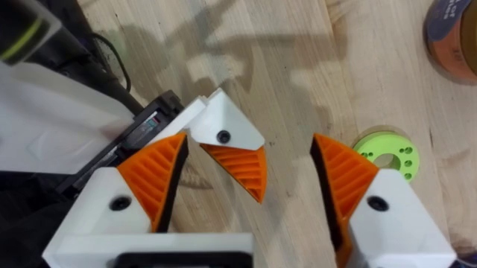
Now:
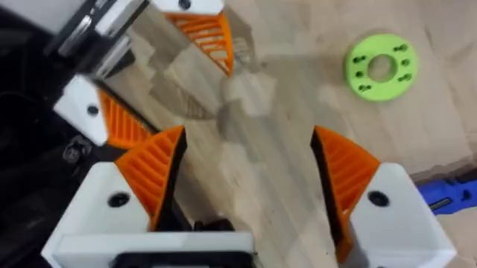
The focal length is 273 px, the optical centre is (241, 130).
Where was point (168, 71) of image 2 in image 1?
hidden
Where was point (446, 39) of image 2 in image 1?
[446, 143]
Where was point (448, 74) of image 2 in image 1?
[442, 174]
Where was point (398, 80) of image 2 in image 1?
hidden
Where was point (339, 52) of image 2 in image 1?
[346, 142]
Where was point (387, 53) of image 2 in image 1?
[393, 153]
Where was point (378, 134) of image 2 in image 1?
hidden
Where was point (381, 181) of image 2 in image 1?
on the gripper
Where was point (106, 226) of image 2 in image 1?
on the gripper
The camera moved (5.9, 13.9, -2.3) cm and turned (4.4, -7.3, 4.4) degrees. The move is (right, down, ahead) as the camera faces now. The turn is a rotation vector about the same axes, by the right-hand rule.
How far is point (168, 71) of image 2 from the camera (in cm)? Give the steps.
Match in image 1: hidden, so can't triangulate
Depth by eye ≈ 42.7 cm
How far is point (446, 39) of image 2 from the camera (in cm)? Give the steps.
Match in image 1: (446, 143)
Lens distortion: small
Corrected for the turn = (446, 143) rotated by (-4.4, 7.3, -4.4) degrees = (509, 148)
Disparity in y = 148 - 39 = 109 px
Pixels from centre = 148 - 130 = 18 px
Depth = (focal length · move down - pixels from centre · move ahead) / disparity = (273 · 13.9 - 18 · (-2.3)) / 109 = (3794.7 - (-41.4)) / 109 = 3836.1 / 109 = 35.2 cm
